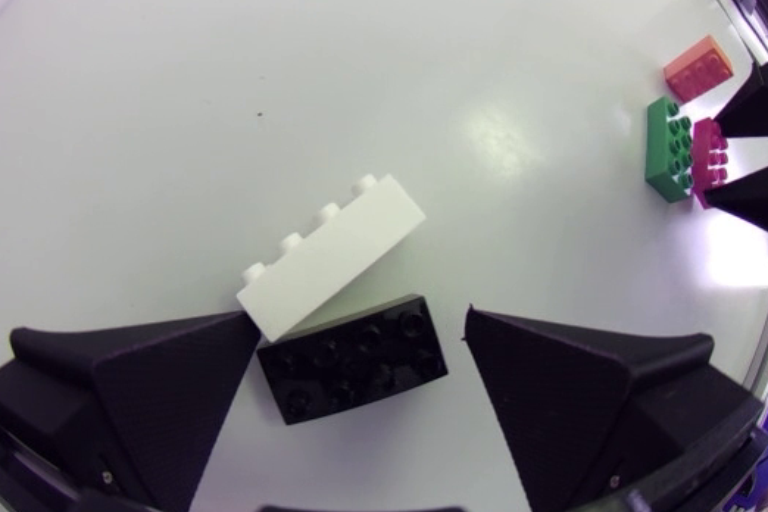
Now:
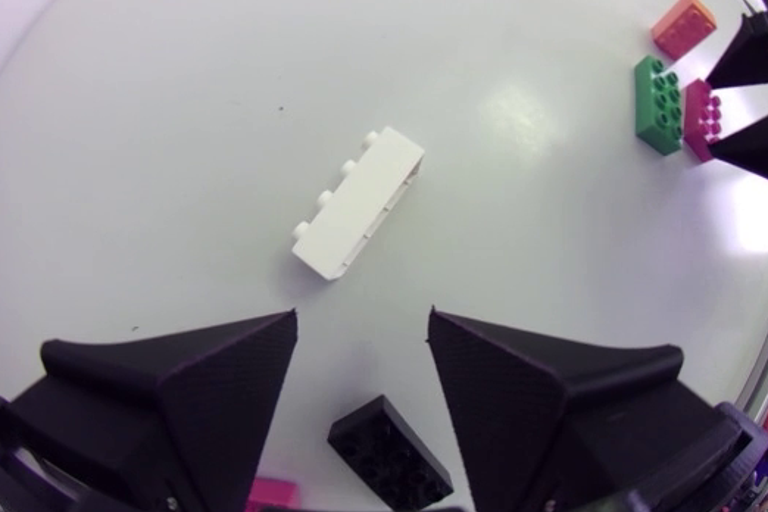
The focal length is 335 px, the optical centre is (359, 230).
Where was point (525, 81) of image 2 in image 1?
[526, 110]
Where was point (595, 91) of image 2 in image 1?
[598, 127]
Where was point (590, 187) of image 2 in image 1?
[587, 233]
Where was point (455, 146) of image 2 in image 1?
[443, 179]
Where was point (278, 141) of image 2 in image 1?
[239, 157]
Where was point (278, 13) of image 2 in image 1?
[256, 9]
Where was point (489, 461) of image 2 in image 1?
on the gripper
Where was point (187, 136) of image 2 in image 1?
[139, 141]
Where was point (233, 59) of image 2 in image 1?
[199, 56]
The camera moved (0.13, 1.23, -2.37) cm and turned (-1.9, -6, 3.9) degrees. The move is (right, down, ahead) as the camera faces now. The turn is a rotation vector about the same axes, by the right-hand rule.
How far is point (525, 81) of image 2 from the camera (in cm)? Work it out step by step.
Same point in image 1: (526, 110)
Lens distortion: too large to triangulate
Depth ≈ 16.0 cm
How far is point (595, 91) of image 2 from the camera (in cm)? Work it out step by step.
Same point in image 1: (598, 127)
Lens distortion: too large to triangulate
Depth ≈ 15.7 cm
